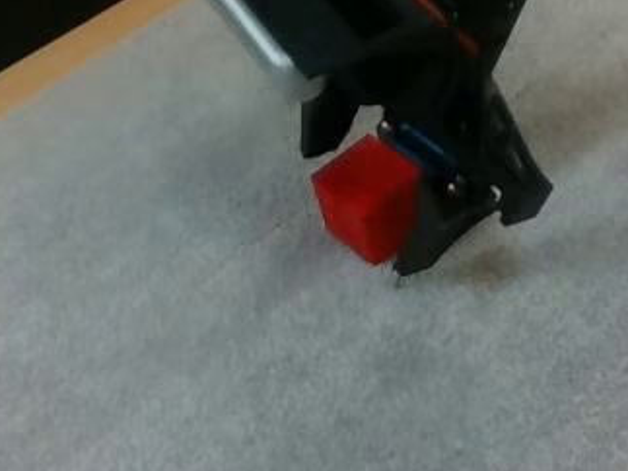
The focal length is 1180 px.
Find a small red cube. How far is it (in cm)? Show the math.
Pixel: (368, 187)
Endpoints: (328, 163), (411, 228)
Apparent size = √((411 - 328)² + (228 - 163)²) = 105 px
True size ≈ 5.0 cm
Distance = focal length × true size / apparent size = 1180 × 5.0 / 105 = 56.2 cm
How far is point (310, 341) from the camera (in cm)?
54.4
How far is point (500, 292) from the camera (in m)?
0.545
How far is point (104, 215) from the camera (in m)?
0.619
